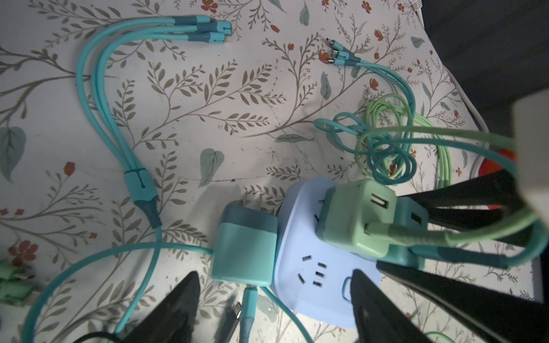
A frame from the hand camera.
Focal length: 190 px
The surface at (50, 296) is 0.0in above the tabletop.
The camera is 6.5in above the tabletop.
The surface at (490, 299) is 4.3in above the tabletop.
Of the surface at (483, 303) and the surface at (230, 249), the surface at (483, 303) is higher.
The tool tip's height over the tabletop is 2.7in.
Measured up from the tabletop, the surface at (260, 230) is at 1.2in.
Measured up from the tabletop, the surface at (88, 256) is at 0.0in.
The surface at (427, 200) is 3.1in above the tabletop.
